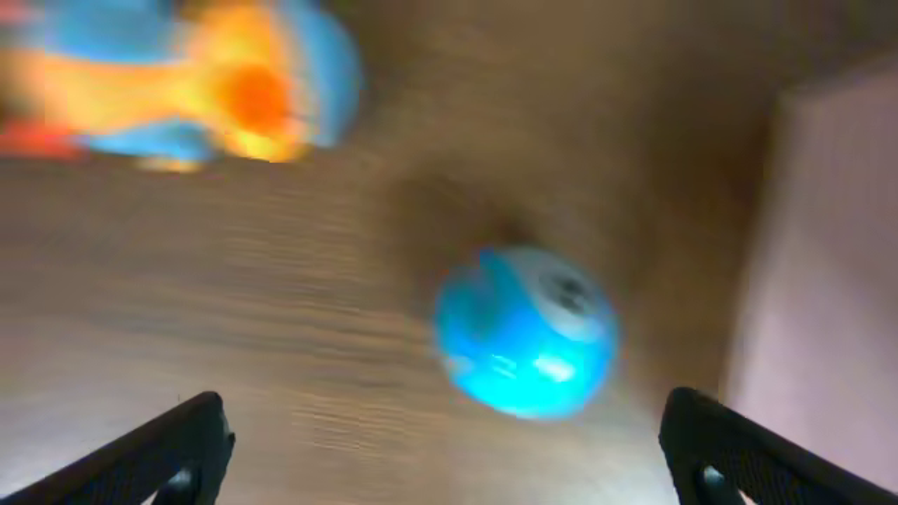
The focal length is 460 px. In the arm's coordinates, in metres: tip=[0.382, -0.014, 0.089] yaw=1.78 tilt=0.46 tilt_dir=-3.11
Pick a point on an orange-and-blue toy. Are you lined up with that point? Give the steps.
Orange-and-blue toy: at (170, 89)
Going straight down, the gripper lands at: (428, 330)
Offset right in the picture ≈ -0.082 m
Offset up in the picture ≈ 0.084 m
Picture right, in the arm's axes = (cos(yaw), sin(yaw)) = (cos(1.78), sin(1.78)) = (-0.208, 0.978)
Picture up, in the arm's axes = (-sin(yaw), cos(yaw)) = (-0.978, -0.208)
Move = offset right × picture right + offset up × picture up = -0.082 × (-0.208, 0.978) + 0.084 × (-0.978, -0.208) = (-0.065, -0.098) m
Target = tip + move = (0.382, -0.014) + (-0.065, -0.098) = (0.317, -0.112) m
Length of the move = √((-0.065)² + (-0.098)²) = 0.118 m
Lined up (within 0.02 m)? 0.118 ≥ 0.02, so no
